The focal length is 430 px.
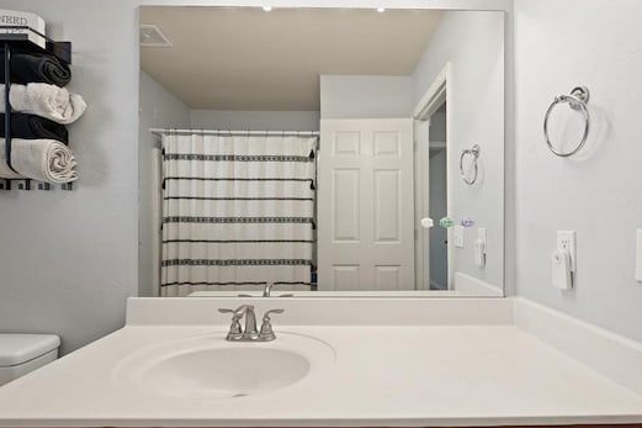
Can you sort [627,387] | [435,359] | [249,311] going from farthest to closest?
[249,311], [435,359], [627,387]

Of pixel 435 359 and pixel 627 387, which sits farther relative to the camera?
pixel 435 359

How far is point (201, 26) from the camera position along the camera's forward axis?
1.48 metres

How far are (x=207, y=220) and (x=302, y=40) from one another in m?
0.69

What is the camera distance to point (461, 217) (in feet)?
4.86

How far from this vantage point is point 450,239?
4.87 feet

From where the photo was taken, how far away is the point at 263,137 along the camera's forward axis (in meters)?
1.49

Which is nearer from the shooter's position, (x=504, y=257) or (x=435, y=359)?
(x=435, y=359)

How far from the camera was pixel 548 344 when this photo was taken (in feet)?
3.84

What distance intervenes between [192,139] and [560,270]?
3.94ft

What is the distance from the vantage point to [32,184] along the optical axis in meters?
1.45

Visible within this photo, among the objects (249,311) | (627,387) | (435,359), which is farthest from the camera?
(249,311)

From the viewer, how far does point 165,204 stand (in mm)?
1483

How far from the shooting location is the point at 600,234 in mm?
955

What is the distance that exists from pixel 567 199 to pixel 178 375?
1.14m

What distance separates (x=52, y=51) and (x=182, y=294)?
0.88 metres

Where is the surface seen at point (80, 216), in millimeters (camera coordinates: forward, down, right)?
(1455, 8, -791)

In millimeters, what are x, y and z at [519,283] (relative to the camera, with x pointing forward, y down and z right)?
(1407, 231, 665)

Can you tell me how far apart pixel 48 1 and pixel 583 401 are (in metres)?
1.86

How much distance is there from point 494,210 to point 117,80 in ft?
4.39

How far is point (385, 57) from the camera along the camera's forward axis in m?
1.49

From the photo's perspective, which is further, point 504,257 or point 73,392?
point 504,257

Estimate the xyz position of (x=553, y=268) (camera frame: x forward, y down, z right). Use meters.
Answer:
(1.14, 0.15, 0.64)
